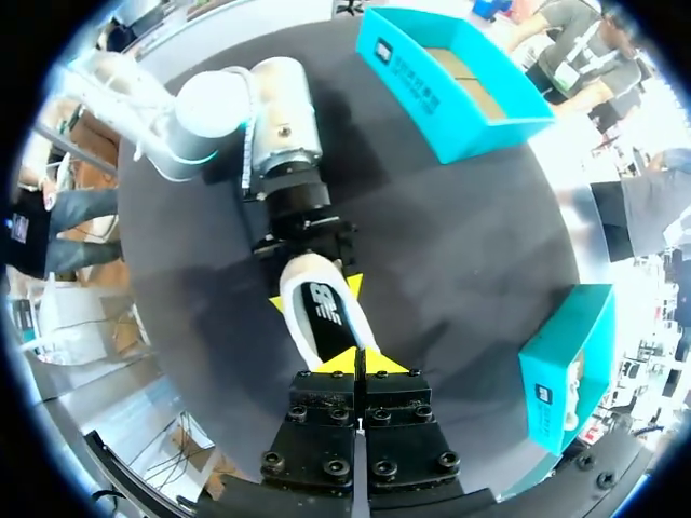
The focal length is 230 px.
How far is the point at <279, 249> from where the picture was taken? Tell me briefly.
Looking through the camera, the point at <279, 249> is about 11.1 inches away.

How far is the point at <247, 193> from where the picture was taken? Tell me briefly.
Looking through the camera, the point at <247, 193> is about 10.2 inches away.

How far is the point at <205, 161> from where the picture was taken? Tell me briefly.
Looking through the camera, the point at <205, 161> is about 9.4 inches away.

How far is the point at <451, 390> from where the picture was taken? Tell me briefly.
Looking through the camera, the point at <451, 390> is about 13.6 inches away.

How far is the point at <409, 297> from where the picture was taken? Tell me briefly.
Looking through the camera, the point at <409, 297> is about 13.5 inches away.

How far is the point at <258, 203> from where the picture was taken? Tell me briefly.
Looking through the camera, the point at <258, 203> is about 12.5 inches away.

